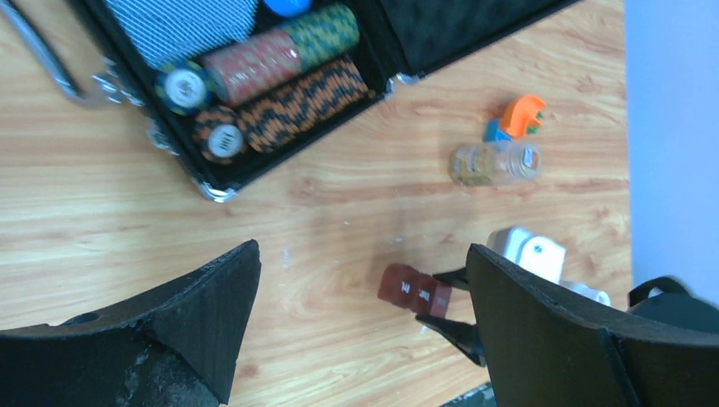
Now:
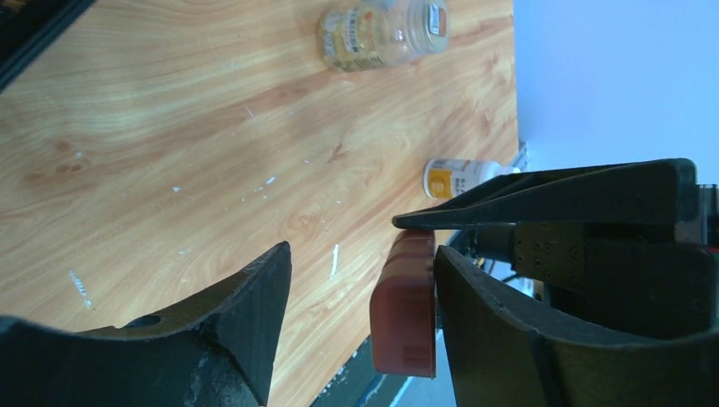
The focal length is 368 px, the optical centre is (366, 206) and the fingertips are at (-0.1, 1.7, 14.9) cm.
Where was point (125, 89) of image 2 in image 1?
[342, 163]
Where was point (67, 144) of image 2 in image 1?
[309, 181]
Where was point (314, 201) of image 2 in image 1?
[424, 266]
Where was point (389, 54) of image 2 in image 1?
[497, 178]
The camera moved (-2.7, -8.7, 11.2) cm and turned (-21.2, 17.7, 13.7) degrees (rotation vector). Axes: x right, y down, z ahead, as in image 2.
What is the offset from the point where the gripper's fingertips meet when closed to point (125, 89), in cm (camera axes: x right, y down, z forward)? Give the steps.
In image 1: (342, 163)
Lens distortion: small
Corrected for the turn = (342, 163) rotated by (21.2, -17.7, -13.7) degrees = (180, 26)
Parallax in y = 26 - 89 = -63 px
Pixels from centre = 26 - 206 = -180 px
Depth = (focal length × move down - pixels from centre × move ahead) / parallax = (368 × (-8.7) - (-180) × 11.2) / (-63) = (-3201.6 - (-2016)) / (-63) = -1185.6 / (-63) = 18.8 cm
Right of the camera ≈ -12.5 cm
Down from the camera ≈ -6.1 cm
From the fingertips = (right, down, depth) - fingertips = (-12.5, -6.1, 18.8) - (-0.1, 1.7, 14.9) = (-12.4, -7.8, 3.9) cm
Would closing now pinch that exact spot? no
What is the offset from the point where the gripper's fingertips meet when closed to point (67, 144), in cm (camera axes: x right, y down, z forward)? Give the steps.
In image 1: (309, 181)
Lens distortion: small
Corrected for the turn = (309, 181) rotated by (21.2, -17.7, -13.7) degrees = (145, 56)
Parallax in y = 56 - 144 = -88 px
Pixels from centre = 56 - 206 = -150 px
Depth = (focal length × move down - pixels from centre × move ahead) / parallax = (368 × (-8.7) - (-150) × 11.2) / (-88) = (-3201.6 - (-1680)) / (-88) = -1521.6 / (-88) = 17.3 cm
Right of the camera ≈ -14.3 cm
Down from the camera ≈ -3.0 cm
From the fingertips = (right, down, depth) - fingertips = (-14.3, -3.0, 17.3) - (-0.1, 1.7, 14.9) = (-14.2, -4.7, 2.4) cm
Would closing now pinch that exact spot? no
